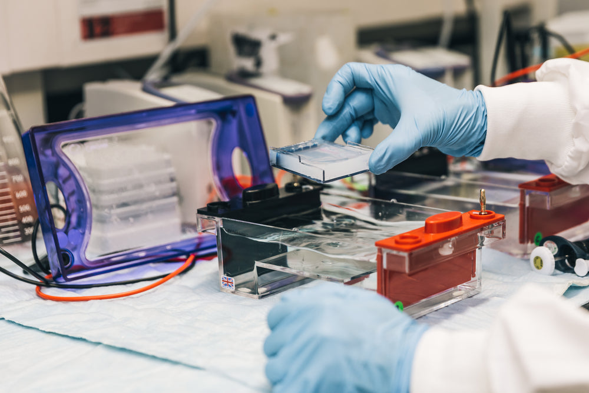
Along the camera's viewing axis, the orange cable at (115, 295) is eight hundred twenty millimetres out.
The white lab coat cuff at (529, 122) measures seventy-five millimetres across.
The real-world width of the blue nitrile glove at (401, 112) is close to ninety millimetres.
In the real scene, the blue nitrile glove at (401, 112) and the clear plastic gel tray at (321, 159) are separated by ninety-six millimetres, point to point.
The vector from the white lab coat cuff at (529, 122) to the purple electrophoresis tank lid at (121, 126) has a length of three hundred sixty-eight millimetres.
